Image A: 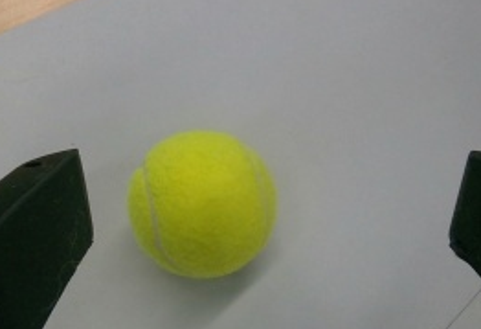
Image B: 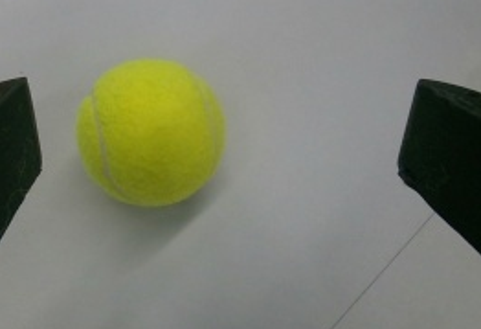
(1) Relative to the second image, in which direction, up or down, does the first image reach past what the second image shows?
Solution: up
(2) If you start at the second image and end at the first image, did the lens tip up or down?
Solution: up
